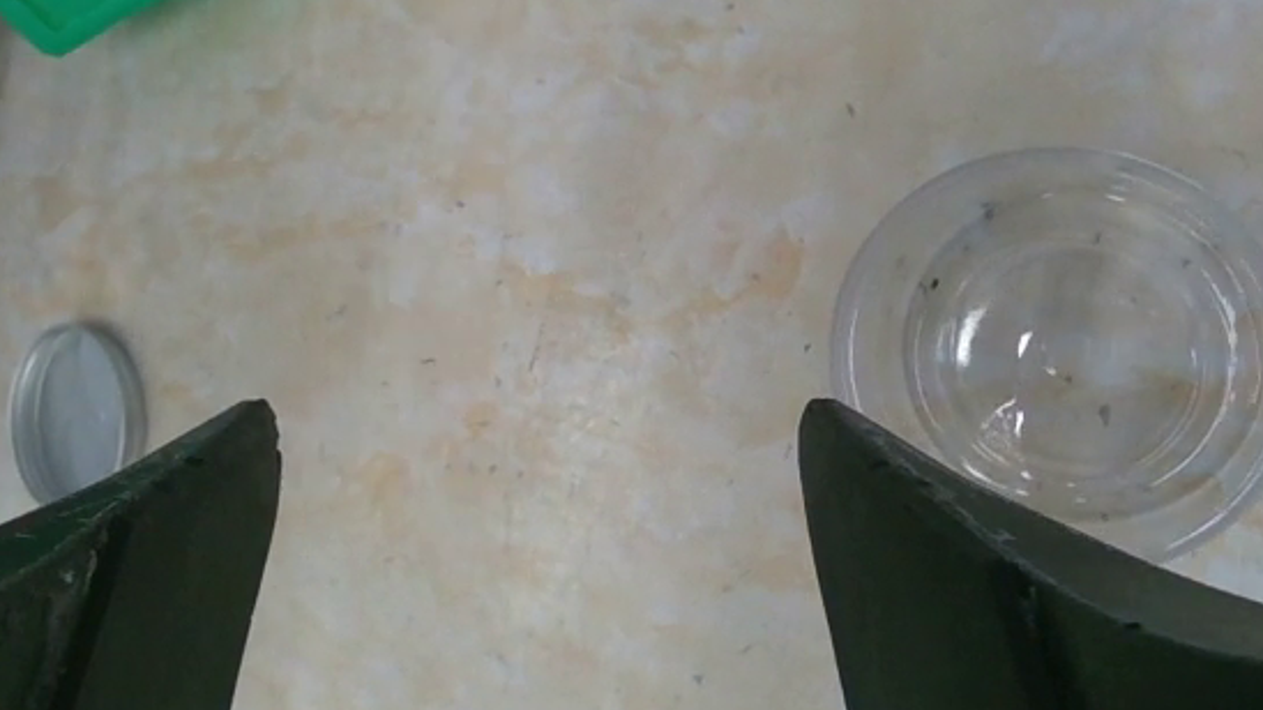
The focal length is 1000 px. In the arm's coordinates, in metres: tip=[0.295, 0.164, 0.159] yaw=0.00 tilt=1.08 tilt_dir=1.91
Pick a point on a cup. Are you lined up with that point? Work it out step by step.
Cup: at (1070, 344)
Where the gripper would land, going straight down: (826, 407)
Gap right in the image ≈ 0.061 m
Gap up in the image ≈ 0.015 m
Image right, in the arm's axes = (cos(yaw), sin(yaw)) = (cos(0.00), sin(0.00)) = (1.000, 0.000)
Image up, in the arm's axes = (-sin(yaw), cos(yaw)) = (0.000, 1.000)
Move = gap right * image right + gap up * image up = 0.061 * (1.000, 0.000) + 0.015 * (0.000, 1.000) = (0.061, 0.015) m
New position = tip + move = (0.295, 0.164) + (0.061, 0.015) = (0.356, 0.179) m
Distance to move = sqrt(0.061^2 + 0.015^2) = 0.063 m
Lined up (within 0.02 m)? 0.063 >= 0.02, so no
